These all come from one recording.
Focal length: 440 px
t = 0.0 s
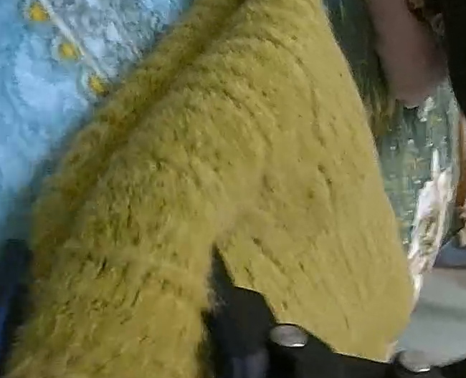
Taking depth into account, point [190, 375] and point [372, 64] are 41.2 centimetres apart.
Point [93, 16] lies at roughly 17.8 centimetres from the camera.
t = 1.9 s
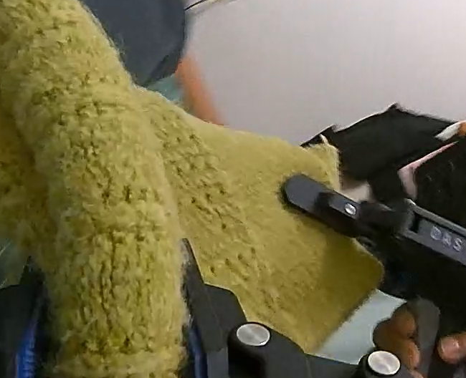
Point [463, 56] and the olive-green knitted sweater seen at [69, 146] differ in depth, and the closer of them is the olive-green knitted sweater seen at [69, 146].
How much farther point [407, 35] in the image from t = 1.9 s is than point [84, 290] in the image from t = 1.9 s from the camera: 177.5 centimetres.
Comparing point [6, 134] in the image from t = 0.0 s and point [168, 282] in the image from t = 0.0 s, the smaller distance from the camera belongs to point [168, 282] in the image from t = 0.0 s.
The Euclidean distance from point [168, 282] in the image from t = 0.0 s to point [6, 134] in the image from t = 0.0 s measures 9.8 centimetres.
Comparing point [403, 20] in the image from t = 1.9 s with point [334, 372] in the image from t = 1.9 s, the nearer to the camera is point [334, 372] in the image from t = 1.9 s.
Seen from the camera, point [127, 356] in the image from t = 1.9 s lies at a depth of 7.8 centimetres.
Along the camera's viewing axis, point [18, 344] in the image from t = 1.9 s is 7.2 centimetres out.
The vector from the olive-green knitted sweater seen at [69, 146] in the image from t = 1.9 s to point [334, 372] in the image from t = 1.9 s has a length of 7.0 centimetres.
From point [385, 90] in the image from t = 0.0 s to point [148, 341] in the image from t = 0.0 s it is 44.3 centimetres.
